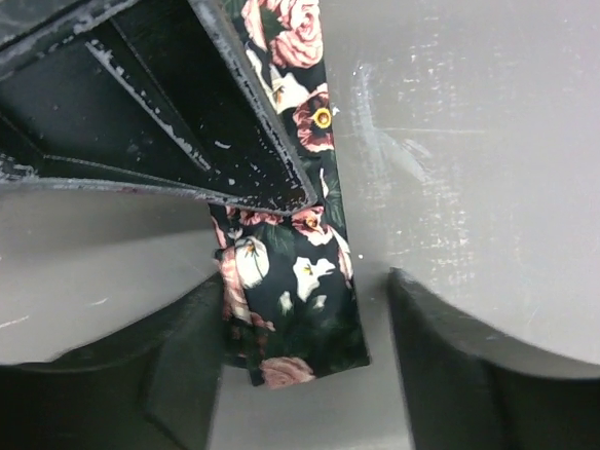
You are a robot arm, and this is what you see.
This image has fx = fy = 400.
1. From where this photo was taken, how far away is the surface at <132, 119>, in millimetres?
98
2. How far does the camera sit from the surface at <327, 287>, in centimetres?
13.4
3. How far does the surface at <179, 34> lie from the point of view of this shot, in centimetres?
8.8
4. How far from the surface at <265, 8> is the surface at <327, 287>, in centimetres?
9.6
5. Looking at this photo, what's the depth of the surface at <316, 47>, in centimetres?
13.8
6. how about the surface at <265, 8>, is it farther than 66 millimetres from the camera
yes
